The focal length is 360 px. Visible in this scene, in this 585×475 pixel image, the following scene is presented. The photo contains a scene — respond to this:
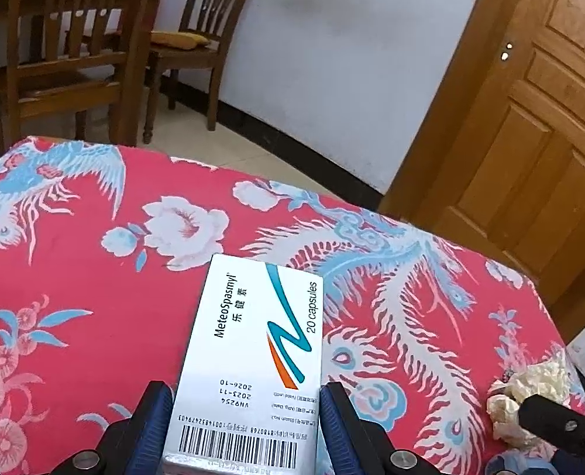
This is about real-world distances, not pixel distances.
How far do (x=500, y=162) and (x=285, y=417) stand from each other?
1523 mm

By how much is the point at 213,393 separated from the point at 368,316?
135 mm

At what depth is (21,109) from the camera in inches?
26.84

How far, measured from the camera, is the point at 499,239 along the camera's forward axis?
1.387 m

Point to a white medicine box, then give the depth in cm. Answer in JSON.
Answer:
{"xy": [254, 371], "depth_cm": 11.7}

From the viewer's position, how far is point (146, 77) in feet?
4.518

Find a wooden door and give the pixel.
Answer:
[578, 90]

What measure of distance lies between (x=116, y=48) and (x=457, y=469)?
1.178 meters

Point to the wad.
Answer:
(528, 394)

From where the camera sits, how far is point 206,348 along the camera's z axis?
0.119 m

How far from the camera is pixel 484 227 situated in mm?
1417

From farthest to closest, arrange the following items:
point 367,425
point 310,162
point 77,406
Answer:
point 310,162 → point 77,406 → point 367,425

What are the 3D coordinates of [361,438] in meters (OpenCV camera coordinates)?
(0.019, 0.051, 0.082)

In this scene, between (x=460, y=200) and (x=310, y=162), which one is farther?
(x=310, y=162)

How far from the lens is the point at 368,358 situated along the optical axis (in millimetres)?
192

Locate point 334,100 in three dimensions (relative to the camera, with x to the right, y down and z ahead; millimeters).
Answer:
(189, -585, 1455)

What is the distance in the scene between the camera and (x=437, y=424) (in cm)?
17.1

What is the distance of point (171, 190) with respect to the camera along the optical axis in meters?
0.256

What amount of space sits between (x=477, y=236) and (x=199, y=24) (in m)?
1.618

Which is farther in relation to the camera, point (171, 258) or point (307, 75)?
point (307, 75)
